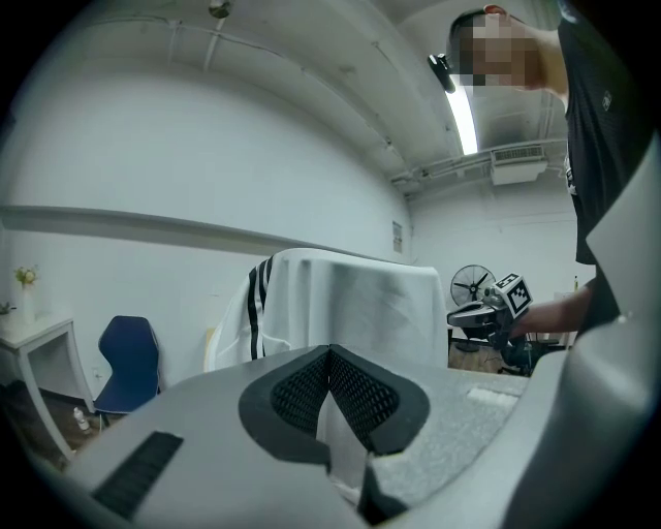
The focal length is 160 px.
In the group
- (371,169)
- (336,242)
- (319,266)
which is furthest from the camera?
(371,169)

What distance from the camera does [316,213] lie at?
5.152 feet

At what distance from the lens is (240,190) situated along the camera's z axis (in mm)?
1066

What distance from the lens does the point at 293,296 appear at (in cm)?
14.6

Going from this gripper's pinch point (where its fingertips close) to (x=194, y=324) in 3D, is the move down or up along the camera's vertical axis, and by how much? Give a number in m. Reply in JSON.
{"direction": "down", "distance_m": 0.401}

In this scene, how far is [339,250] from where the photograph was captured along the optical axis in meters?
1.780

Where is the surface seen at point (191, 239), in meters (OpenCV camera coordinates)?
(-1.026, -0.189, 0.919)

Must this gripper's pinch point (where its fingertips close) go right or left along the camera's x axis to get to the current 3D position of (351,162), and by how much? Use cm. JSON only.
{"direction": "right", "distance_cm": 29.2}

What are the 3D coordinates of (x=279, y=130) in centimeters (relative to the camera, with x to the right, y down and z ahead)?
(-52.3, -137.2, 126.0)

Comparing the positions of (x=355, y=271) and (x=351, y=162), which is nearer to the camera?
(x=355, y=271)

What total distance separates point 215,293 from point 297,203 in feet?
3.527

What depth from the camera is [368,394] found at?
65 millimetres

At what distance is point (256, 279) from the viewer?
0.201 meters

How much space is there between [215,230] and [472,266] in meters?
3.560

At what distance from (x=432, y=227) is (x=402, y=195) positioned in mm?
957

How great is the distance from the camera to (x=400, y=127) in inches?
69.35

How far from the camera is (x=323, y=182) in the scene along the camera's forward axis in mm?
1636

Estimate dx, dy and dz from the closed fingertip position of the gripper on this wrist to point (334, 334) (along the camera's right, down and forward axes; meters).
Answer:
(-0.005, 0.013, 0.031)

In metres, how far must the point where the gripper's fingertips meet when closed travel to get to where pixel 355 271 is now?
0.061

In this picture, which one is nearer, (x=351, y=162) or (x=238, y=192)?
(x=238, y=192)

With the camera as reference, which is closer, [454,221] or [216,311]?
[216,311]

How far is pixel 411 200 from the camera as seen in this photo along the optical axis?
3292 millimetres

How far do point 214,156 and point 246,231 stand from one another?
673mm

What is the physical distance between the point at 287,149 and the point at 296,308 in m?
1.741

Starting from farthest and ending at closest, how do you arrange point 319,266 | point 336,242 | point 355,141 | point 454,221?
1. point 454,221
2. point 355,141
3. point 336,242
4. point 319,266

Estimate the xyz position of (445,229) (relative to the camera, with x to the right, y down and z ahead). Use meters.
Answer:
(2.352, -0.714, 2.732)

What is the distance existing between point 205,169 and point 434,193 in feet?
12.812
